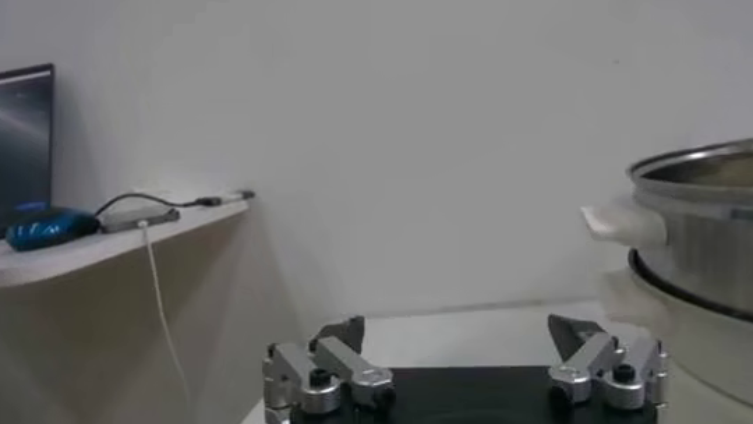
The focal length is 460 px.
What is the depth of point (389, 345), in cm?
62.0
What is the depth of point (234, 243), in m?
0.746
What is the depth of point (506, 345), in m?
0.567
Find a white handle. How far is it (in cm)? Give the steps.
Position in the image: (622, 223)
Opposite edges: (587, 227), (663, 222)
Size in pixels = √((663 − 587)² + (227 − 222)²) = 76 px
True size ≈ 4.8 cm
Depth = focal length × true size ÷ size in pixels = 460 × 4.8 ÷ 76 = 29.1 cm
